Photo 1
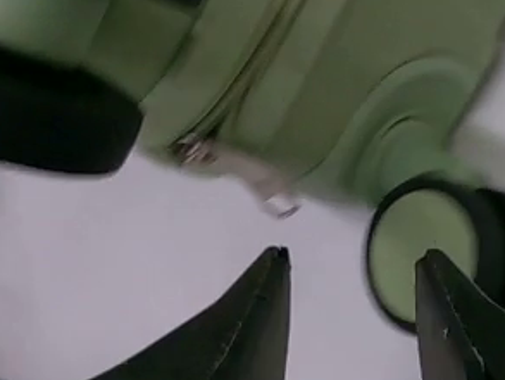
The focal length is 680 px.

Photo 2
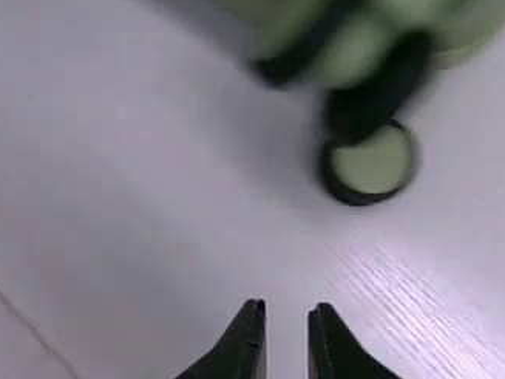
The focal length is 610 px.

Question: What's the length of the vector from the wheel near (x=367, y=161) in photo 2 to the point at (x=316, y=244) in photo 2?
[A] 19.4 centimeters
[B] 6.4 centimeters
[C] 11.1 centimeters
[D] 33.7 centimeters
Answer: [B] 6.4 centimeters

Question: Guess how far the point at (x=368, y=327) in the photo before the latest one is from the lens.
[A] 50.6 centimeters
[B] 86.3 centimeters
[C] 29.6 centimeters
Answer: [C] 29.6 centimeters

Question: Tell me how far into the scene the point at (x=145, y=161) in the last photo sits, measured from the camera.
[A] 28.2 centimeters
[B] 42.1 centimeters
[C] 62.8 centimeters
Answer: [B] 42.1 centimeters

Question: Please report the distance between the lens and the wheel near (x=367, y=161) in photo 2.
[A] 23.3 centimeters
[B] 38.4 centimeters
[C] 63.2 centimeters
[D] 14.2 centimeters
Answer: [B] 38.4 centimeters

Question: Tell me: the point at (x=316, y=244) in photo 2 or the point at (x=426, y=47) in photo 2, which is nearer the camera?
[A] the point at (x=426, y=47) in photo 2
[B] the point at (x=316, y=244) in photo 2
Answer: [A] the point at (x=426, y=47) in photo 2

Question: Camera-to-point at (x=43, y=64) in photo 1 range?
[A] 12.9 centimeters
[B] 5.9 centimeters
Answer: [A] 12.9 centimeters

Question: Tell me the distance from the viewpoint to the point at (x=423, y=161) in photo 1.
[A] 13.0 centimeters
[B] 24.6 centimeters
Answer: [B] 24.6 centimeters

